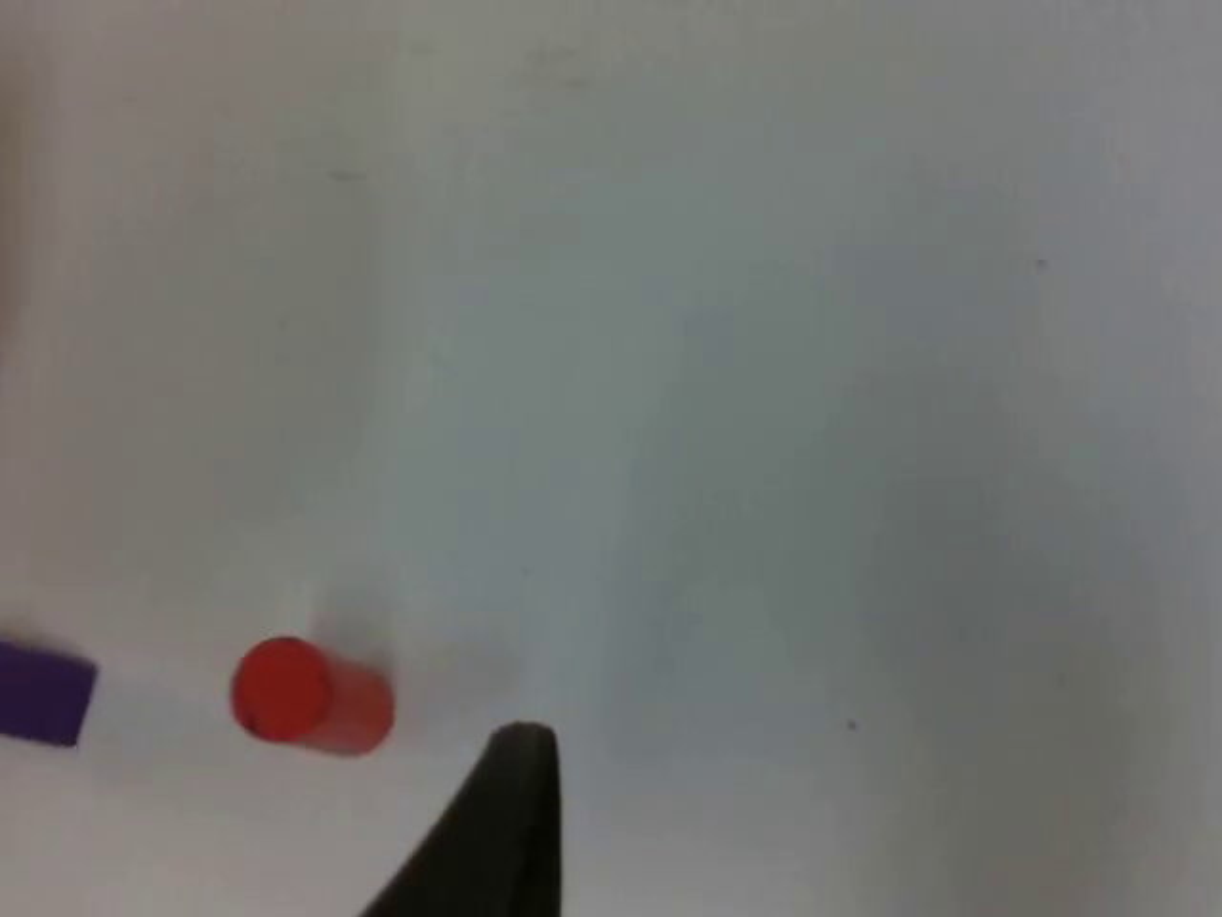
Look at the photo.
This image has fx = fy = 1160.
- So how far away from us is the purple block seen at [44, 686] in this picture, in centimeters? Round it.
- It's 39 centimeters away.
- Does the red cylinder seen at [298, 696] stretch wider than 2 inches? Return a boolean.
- false
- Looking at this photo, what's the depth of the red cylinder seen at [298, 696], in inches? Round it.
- The camera is 13 inches from the red cylinder seen at [298, 696].
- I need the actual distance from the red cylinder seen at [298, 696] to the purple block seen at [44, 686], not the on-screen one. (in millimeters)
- My estimate is 118 millimeters.
